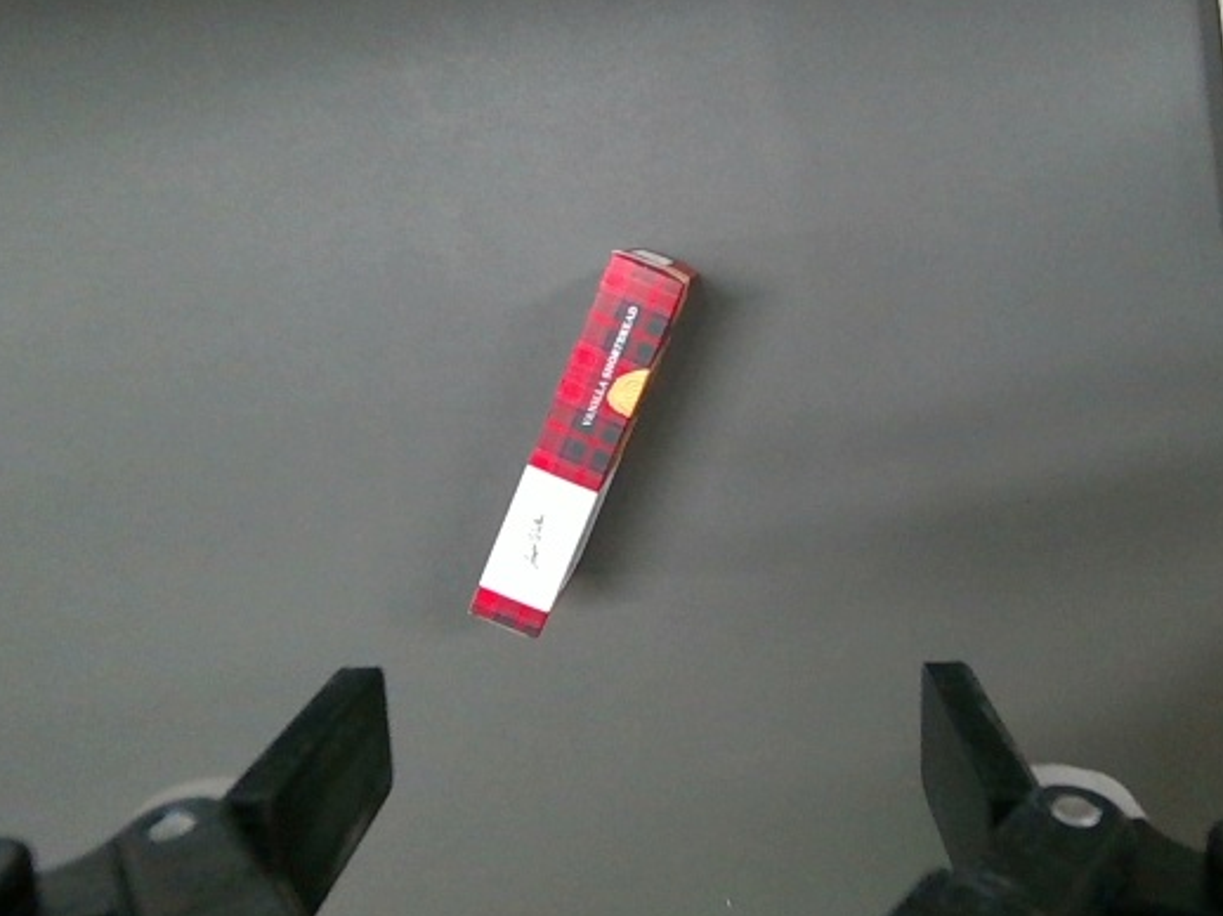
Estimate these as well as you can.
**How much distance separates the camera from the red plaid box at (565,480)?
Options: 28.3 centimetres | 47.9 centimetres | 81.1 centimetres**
47.9 centimetres

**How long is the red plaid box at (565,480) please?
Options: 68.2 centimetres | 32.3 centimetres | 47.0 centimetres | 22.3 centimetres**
22.3 centimetres

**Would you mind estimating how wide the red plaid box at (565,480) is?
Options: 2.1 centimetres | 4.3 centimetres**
4.3 centimetres

